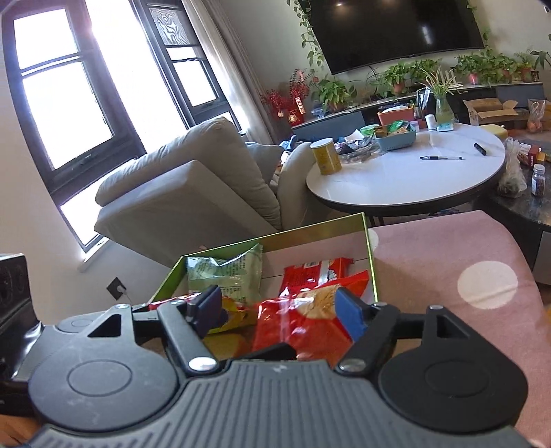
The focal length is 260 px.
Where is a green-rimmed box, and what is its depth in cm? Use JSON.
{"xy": [343, 237], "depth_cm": 30.3}
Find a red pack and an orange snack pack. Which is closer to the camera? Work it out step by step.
Red pack: at (303, 277), depth ≈ 29.5 cm
Orange snack pack: at (303, 321), depth ≈ 18.9 cm
Depths: 18.9 < 29.5
Answer: orange snack pack
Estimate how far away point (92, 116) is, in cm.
107.2
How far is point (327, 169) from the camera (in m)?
0.899
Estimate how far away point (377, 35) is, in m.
1.662
